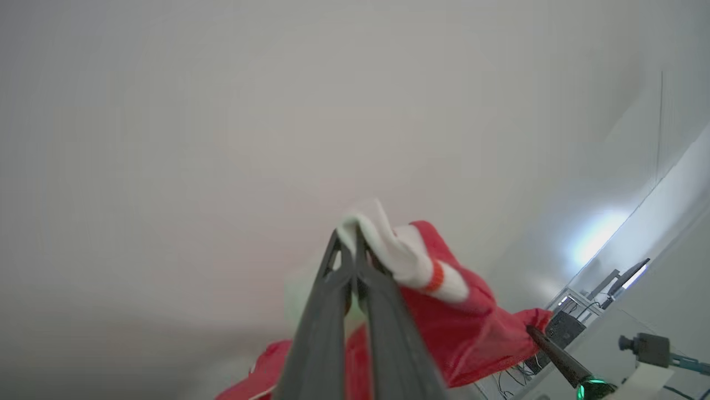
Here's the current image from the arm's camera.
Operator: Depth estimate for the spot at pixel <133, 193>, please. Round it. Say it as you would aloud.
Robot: twenty-one centimetres
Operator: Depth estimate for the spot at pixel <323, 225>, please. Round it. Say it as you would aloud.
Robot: thirty centimetres
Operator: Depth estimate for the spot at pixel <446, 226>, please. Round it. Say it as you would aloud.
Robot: thirty-nine centimetres
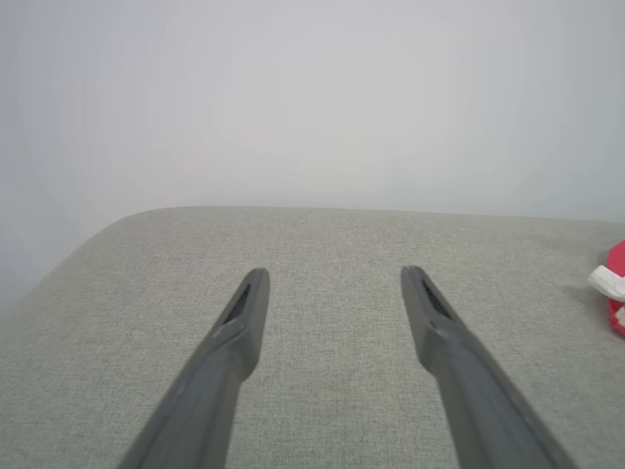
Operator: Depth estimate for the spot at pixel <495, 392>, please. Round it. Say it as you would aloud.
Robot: six centimetres
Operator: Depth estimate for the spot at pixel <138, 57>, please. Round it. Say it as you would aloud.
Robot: fifty centimetres
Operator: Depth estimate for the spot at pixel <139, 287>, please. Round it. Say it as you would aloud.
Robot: thirty-three centimetres
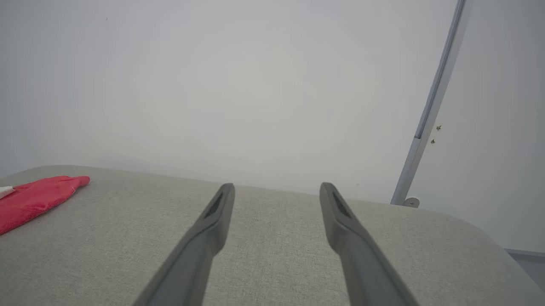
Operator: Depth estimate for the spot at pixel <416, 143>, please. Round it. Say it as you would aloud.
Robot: fifty-three centimetres
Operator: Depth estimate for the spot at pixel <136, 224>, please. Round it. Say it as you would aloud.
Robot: thirty-two centimetres
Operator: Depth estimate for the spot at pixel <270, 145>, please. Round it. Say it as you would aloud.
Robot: fifty-four centimetres
